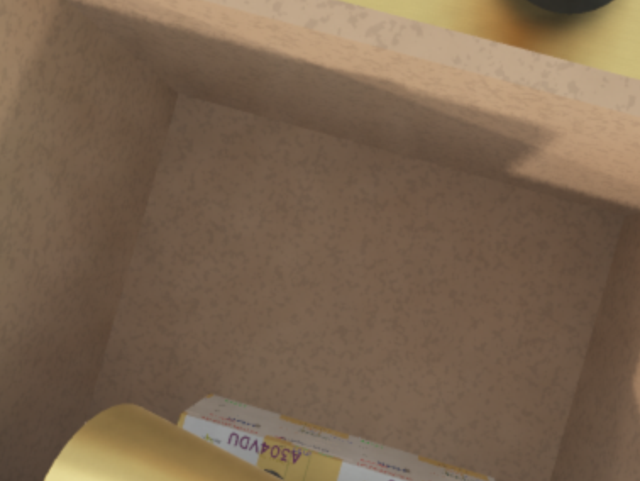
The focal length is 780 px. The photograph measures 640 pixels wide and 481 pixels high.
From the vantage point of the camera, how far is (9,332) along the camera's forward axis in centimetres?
34.8

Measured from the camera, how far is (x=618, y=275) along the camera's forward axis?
1.420 ft

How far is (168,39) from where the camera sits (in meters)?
0.336

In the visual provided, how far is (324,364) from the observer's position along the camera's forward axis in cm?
46.8

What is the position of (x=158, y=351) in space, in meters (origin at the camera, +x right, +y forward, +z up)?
(-0.098, 0.477, -0.067)

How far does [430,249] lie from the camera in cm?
46.5

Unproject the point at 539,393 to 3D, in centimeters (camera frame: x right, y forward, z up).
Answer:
(12.9, 45.5, -9.1)

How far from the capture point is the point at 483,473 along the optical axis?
17.98 inches

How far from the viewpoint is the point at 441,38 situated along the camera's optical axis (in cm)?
25.2

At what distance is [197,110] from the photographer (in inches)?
18.93

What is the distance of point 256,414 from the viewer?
453mm
